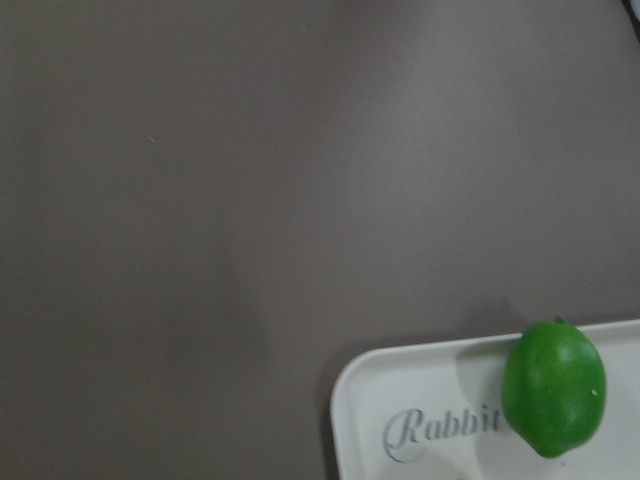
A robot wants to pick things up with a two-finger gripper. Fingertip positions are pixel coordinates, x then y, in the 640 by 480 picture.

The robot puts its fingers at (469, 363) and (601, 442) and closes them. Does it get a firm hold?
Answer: Yes

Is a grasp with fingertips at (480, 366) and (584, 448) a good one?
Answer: Yes

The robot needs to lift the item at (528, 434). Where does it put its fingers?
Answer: [[529, 314], [560, 466]]

